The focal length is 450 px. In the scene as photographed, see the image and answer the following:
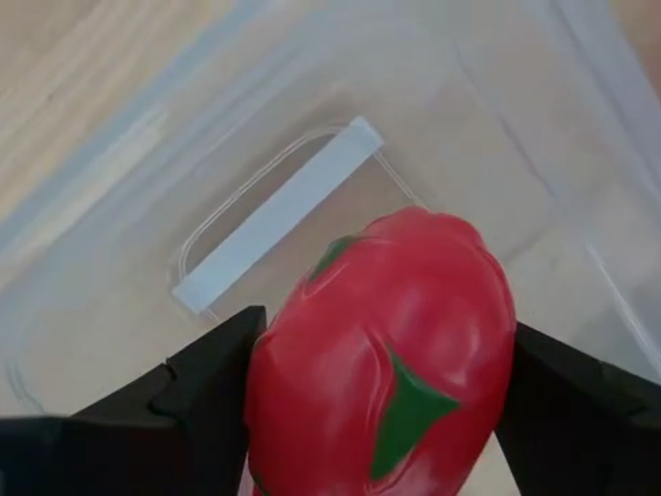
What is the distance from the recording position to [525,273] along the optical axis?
0.157 metres

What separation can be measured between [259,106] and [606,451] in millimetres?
116

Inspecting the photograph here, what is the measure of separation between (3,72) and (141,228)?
55mm

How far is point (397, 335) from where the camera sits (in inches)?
2.94

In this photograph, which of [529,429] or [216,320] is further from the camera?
[216,320]

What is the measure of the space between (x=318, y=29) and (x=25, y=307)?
125mm

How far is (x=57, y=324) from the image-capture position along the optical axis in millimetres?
143

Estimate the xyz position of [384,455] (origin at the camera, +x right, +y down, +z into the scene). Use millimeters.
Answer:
(9, 34, 73)

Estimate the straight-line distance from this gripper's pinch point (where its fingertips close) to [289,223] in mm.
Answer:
49

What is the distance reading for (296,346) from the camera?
76 mm

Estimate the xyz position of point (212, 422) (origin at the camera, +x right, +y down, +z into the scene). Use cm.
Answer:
(-1.8, 2.7, 6.9)

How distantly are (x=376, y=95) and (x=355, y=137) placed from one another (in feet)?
0.044

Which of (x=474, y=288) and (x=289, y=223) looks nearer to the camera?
(x=474, y=288)

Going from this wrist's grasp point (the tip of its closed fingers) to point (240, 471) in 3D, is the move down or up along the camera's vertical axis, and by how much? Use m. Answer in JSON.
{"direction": "down", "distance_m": 0.022}

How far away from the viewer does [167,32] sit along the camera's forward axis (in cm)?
12.3

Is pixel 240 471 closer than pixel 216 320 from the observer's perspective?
Yes

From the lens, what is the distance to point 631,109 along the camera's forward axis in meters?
0.144

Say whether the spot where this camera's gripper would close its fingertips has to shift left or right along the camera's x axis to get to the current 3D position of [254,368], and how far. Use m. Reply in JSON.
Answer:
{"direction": "left", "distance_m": 0.024}

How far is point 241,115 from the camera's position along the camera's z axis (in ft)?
0.432

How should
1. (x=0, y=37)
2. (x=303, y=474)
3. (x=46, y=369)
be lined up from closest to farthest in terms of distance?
(x=303, y=474) < (x=0, y=37) < (x=46, y=369)

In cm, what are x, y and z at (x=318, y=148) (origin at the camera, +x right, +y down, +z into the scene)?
(-0.4, -3.1, 13.7)

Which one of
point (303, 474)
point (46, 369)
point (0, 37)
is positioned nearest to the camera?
point (303, 474)

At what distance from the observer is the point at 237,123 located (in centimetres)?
13.2

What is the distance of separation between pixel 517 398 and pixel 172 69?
120 millimetres

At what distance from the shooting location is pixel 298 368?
0.243ft

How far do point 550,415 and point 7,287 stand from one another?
0.502 feet

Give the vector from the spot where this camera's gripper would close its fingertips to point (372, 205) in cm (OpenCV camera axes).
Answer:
(0.3, -3.4, 3.5)
